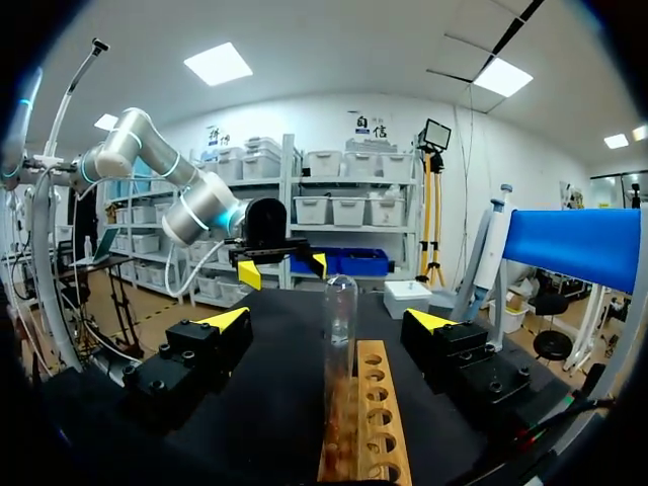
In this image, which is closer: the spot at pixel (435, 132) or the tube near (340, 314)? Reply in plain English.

The tube near (340, 314) is nearer.

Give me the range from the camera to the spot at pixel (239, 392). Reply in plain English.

About 23.1 centimeters from the camera.

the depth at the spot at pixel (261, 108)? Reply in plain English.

235.5 centimeters or so.

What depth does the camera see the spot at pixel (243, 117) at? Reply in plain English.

About 238.5 centimeters.

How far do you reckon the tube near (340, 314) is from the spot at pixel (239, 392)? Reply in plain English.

~25.3 centimeters

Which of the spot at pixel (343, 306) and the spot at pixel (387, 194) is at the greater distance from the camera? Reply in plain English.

The spot at pixel (387, 194) is the more distant one.

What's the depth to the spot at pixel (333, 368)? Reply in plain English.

Depth: 12.8 centimeters.

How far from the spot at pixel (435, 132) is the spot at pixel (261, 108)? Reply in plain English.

That's roughly 215.1 centimeters.

